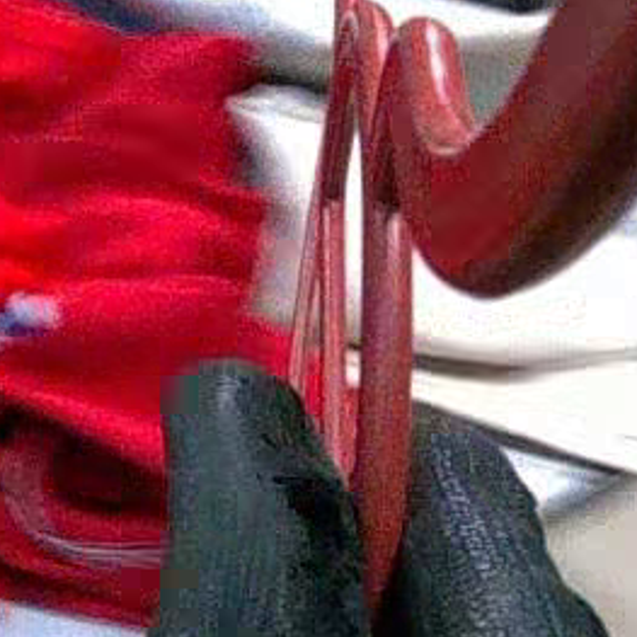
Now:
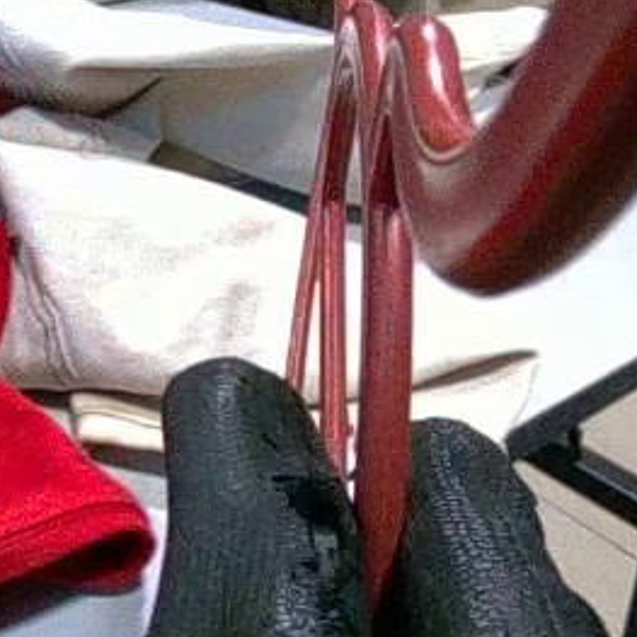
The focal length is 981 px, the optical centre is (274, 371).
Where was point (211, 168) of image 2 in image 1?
hidden
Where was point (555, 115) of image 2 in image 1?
on the gripper
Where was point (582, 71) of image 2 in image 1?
on the gripper
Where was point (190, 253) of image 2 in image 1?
hidden
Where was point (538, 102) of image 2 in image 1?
on the gripper
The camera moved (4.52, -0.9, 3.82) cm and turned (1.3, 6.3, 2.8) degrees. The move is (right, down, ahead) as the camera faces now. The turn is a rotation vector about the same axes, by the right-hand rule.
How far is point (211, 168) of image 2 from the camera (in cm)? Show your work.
Match in image 1: hidden, so can't triangulate
Depth ≈ 45.2 cm
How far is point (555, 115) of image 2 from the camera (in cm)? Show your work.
Match in image 1: it moves with the camera, so can't triangulate
Depth ≈ 4.9 cm
